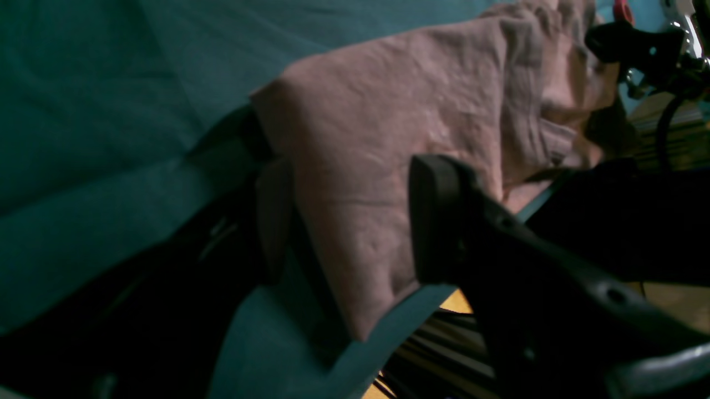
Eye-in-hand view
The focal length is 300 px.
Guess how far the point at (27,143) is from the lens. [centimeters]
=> 12.2 cm
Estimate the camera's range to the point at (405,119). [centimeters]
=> 17.6 cm
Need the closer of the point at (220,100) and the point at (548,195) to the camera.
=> The point at (220,100)
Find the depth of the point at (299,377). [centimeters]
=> 17.0 cm
